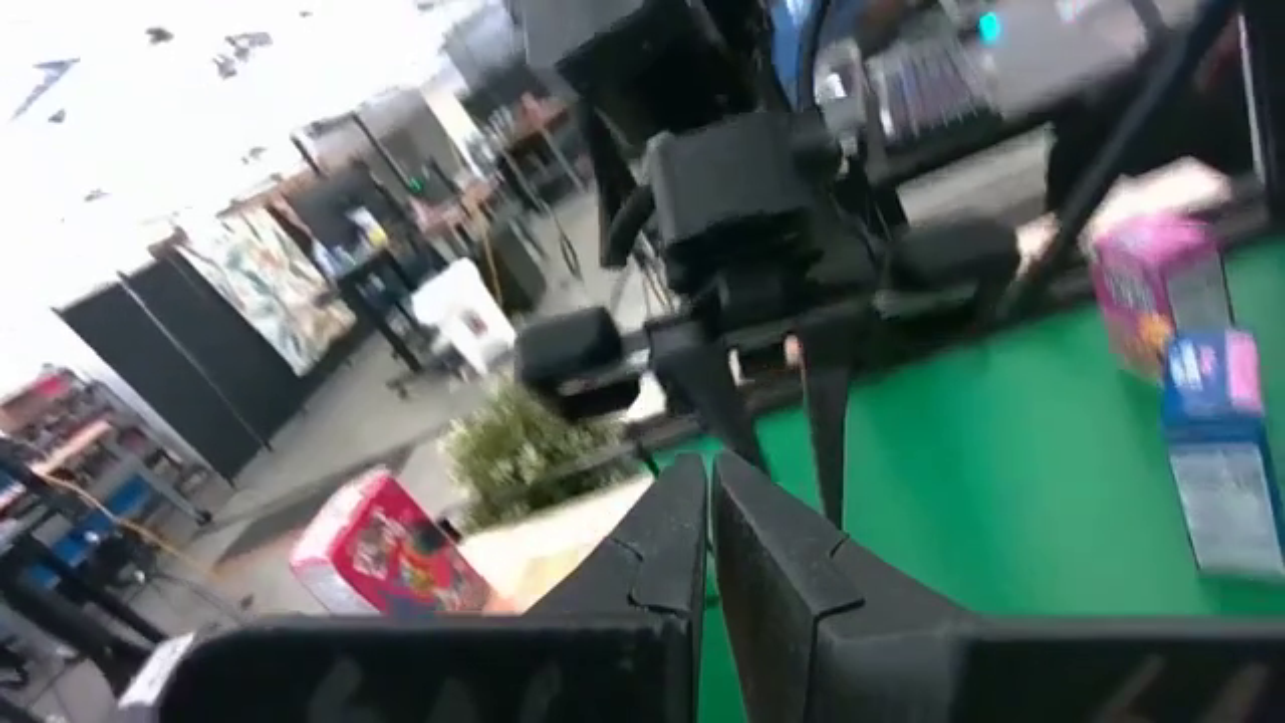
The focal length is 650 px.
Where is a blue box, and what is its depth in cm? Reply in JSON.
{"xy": [1215, 418], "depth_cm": 31.8}
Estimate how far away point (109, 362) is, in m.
3.826
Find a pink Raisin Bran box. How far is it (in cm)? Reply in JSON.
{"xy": [1153, 258], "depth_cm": 42.9}
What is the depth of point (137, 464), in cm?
376.8
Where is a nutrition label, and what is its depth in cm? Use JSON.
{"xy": [1219, 474], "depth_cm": 33.1}
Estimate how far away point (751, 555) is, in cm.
7.7
